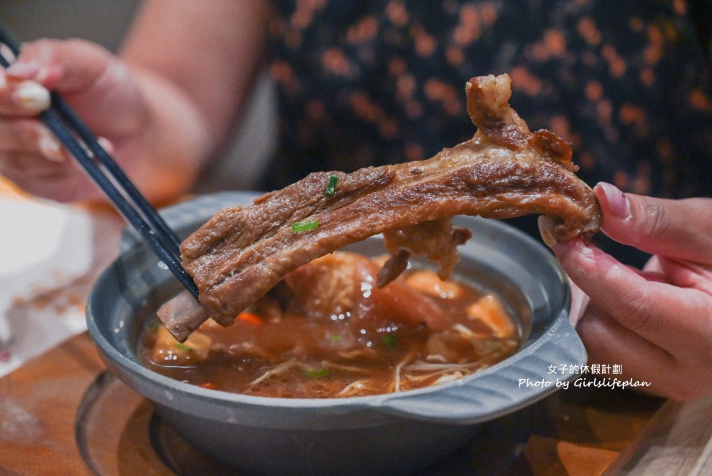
In camera coordinates, the bowl rim has a depth of 12.2 inches.
In camera coordinates, the spot at pixel x=518, y=299 has a depth of 17.0 inches.
In camera coordinates, the spot at pixel x=396, y=183 has a depth of 14.2 inches.
